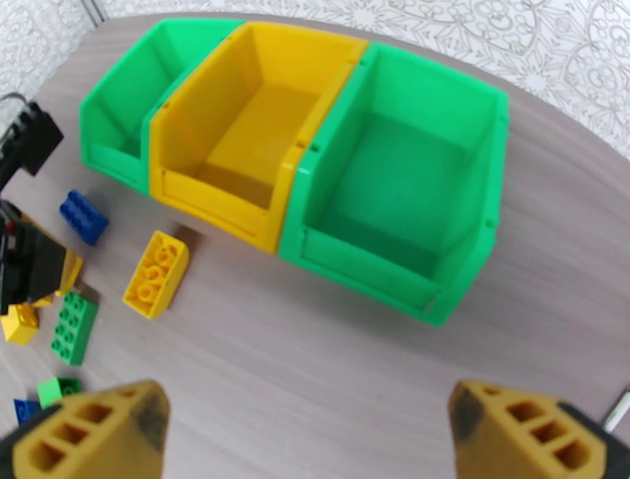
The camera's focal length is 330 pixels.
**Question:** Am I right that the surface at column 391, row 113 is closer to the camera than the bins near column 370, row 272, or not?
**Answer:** No.

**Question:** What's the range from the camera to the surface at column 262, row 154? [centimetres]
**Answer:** Looks like 28.3 cm.

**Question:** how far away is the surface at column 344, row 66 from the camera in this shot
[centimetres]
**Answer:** That's 21.7 cm.

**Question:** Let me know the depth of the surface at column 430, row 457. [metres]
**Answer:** The depth is 0.193 m.

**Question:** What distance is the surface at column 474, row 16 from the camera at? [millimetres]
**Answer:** The camera is 278 mm from the surface at column 474, row 16.

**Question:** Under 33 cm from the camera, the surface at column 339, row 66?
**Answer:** Yes.

